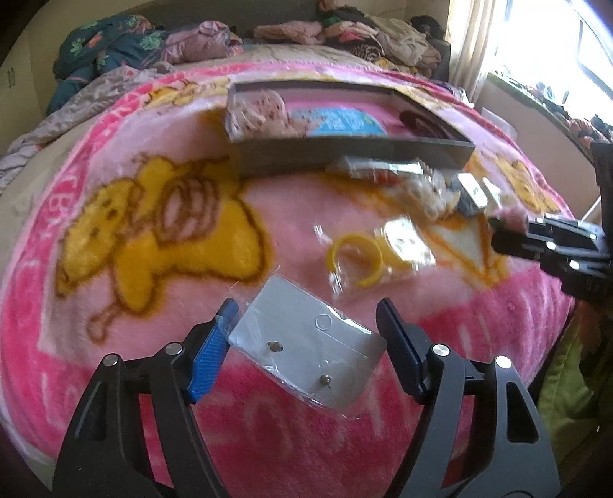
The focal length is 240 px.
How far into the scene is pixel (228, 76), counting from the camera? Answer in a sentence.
The z-distance from the camera to pixel (228, 76) is 46.1cm.

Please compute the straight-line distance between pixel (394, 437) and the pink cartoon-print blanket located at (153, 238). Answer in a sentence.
Taking depth into account, pixel (394, 437) and the pink cartoon-print blanket located at (153, 238) are 21.2cm apart.

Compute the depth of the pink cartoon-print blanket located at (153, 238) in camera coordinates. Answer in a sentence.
The image puts the pink cartoon-print blanket located at (153, 238) at a depth of 15.1cm.

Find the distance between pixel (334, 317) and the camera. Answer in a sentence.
In camera coordinates, pixel (334, 317) has a depth of 10.2cm.

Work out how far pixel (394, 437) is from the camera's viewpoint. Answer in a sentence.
The distance from the camera to pixel (394, 437) is 9.9cm.

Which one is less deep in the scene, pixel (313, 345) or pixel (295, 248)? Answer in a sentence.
Out of pixel (313, 345) and pixel (295, 248), closest to the camera is pixel (313, 345).

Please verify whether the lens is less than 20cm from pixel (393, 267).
Yes.

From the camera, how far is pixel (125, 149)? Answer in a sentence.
The range from the camera to pixel (125, 149) is 23.2cm.

